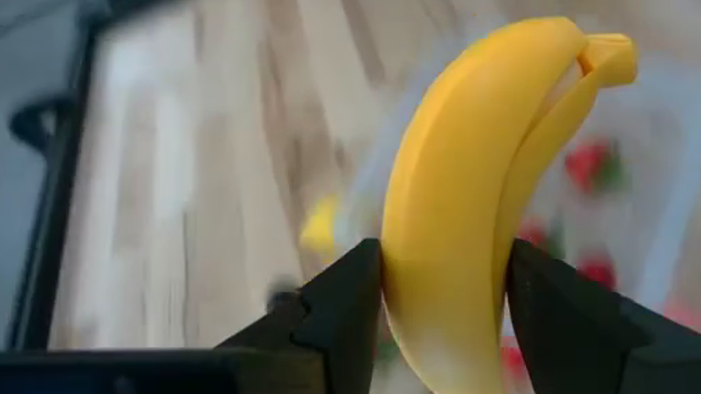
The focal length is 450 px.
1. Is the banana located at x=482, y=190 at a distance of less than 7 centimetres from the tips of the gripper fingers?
yes
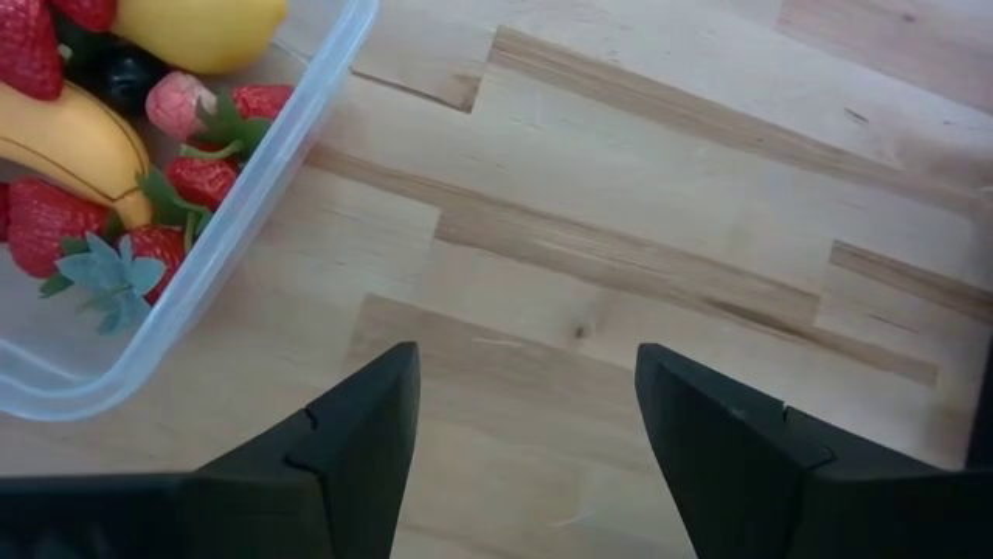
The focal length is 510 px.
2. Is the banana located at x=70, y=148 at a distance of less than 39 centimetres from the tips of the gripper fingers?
yes
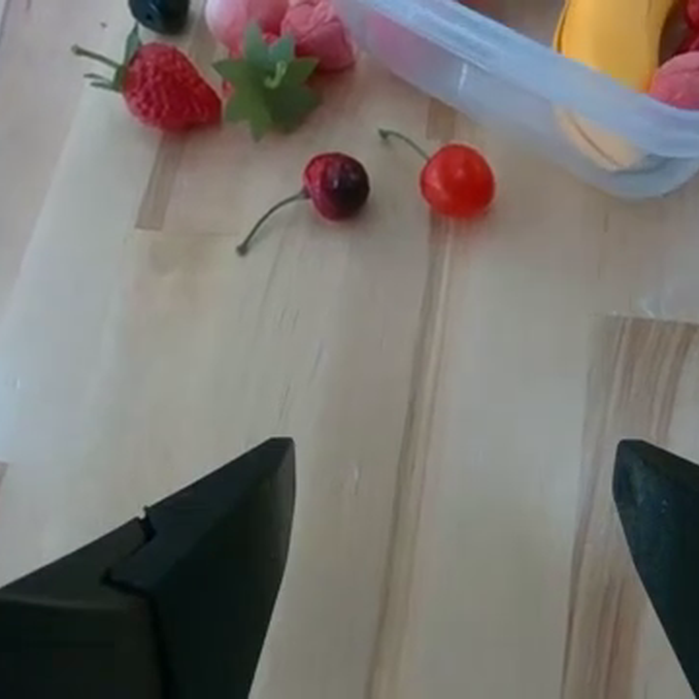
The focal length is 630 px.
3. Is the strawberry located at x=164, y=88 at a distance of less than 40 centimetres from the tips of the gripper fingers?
yes
